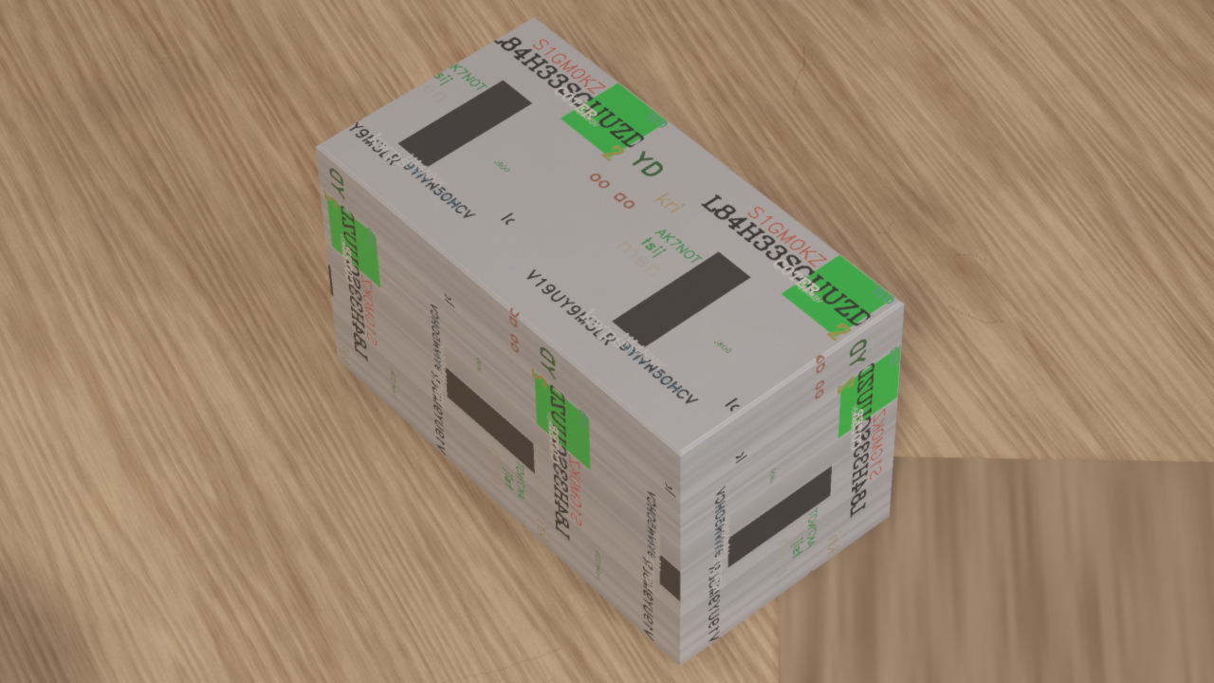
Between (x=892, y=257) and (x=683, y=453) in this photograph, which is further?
(x=892, y=257)

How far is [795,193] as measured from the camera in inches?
35.44

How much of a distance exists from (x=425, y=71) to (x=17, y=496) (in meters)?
0.17

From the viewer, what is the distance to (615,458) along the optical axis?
2.518ft

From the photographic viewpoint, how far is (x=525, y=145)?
2.641ft

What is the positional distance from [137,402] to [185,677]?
0.09 meters

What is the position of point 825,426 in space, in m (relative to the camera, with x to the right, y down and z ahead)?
(0.049, 0.019, 0.778)

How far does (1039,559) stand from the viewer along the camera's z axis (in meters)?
0.82

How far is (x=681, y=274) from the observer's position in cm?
77.7

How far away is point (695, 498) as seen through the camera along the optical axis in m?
0.76

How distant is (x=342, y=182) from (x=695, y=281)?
0.09 metres

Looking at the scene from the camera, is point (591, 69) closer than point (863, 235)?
Yes

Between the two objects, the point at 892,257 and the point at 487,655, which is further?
the point at 892,257

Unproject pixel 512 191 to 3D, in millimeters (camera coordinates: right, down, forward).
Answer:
(-21, -34, 795)

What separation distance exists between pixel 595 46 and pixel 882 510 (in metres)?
0.18

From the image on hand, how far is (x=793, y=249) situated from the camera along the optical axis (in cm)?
78.2

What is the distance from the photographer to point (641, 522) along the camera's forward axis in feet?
2.54
